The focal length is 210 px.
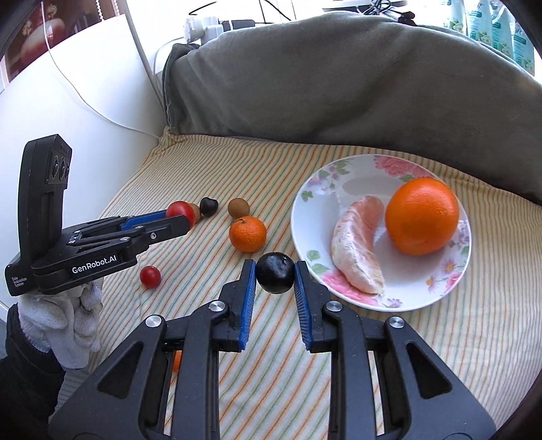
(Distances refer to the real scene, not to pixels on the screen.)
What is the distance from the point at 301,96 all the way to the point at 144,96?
1.207ft

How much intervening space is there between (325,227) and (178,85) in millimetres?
379

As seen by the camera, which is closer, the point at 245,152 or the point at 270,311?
the point at 270,311

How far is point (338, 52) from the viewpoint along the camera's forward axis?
0.577ft

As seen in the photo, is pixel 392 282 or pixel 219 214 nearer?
pixel 392 282

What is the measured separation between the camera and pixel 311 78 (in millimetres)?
217

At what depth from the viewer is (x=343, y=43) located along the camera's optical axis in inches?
6.45

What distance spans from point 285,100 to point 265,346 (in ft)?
0.952

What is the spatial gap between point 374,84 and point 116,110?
1.536 feet

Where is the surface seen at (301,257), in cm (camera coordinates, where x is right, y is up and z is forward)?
(2.2, -3.3, 15.7)

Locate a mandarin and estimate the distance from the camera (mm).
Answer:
[247,234], 192 mm

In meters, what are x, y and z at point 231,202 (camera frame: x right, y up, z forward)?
(-0.047, 0.013, 0.234)

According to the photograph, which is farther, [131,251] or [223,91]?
[223,91]

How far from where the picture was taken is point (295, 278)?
0.359 ft

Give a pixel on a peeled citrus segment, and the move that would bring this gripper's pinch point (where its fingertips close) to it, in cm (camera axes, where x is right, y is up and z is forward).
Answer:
(359, 244), offset (6.5, 1.3, 1.9)

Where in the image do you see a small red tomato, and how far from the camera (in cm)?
[150,277], 18.9 cm

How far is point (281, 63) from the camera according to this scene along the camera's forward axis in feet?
0.700

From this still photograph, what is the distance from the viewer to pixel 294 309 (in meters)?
0.159

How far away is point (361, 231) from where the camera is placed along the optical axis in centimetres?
16.2

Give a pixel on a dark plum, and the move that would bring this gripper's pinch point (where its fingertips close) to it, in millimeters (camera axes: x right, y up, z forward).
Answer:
(274,272), offset (0, 5, -21)

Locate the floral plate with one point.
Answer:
[315, 193]

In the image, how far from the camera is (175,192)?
309 millimetres
